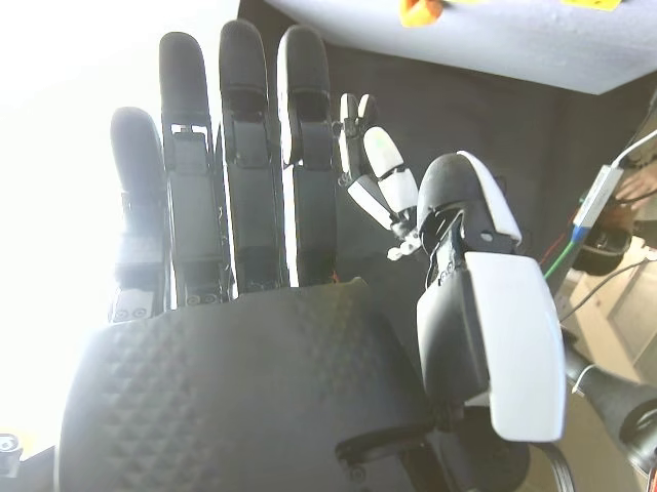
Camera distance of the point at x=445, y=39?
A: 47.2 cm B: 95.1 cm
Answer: A
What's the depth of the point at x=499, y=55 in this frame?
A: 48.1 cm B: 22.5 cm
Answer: A
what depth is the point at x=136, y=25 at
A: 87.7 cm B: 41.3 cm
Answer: B
